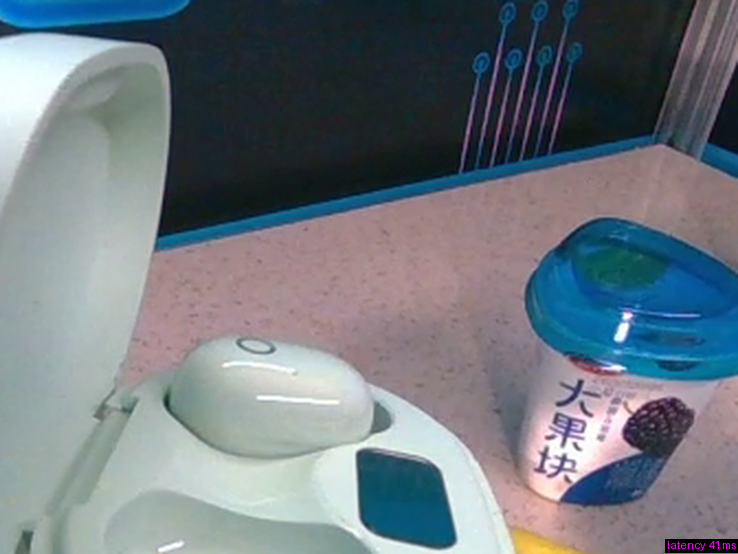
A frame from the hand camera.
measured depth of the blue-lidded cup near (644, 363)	34.9 cm
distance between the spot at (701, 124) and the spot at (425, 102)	34.1 cm
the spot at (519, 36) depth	71.4 cm
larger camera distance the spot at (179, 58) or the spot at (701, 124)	the spot at (701, 124)
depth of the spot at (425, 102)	68.5 cm
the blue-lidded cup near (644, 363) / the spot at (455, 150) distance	41.3 cm
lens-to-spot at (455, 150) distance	73.6 cm
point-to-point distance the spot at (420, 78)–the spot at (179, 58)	21.2 cm
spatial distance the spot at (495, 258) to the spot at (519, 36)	21.6 cm
